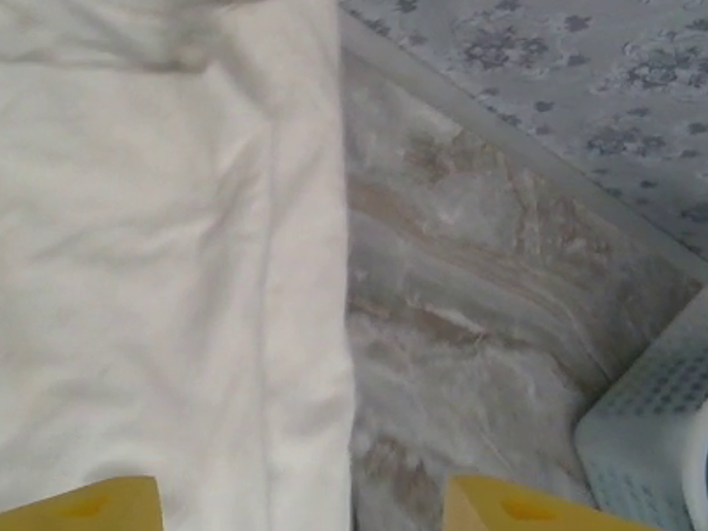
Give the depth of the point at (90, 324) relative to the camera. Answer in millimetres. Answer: 281 millimetres
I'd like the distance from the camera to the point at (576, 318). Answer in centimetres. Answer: 46.8 centimetres
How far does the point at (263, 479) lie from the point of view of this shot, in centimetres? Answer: 32.6 centimetres
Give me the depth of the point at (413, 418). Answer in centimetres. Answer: 38.5 centimetres
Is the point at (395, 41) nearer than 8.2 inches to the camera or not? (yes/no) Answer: No
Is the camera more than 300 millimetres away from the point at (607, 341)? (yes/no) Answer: Yes
